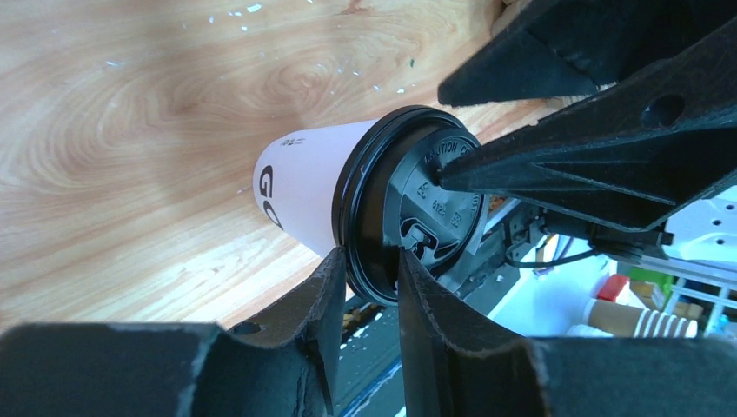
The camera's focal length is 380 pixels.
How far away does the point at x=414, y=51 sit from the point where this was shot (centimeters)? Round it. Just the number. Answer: 30
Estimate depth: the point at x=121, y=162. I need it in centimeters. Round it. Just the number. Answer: 18
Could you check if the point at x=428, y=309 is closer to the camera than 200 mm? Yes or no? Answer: Yes
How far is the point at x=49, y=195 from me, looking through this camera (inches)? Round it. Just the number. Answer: 7
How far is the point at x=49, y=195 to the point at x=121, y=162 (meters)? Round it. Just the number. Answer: 0.03
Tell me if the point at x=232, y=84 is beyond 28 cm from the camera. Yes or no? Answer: No
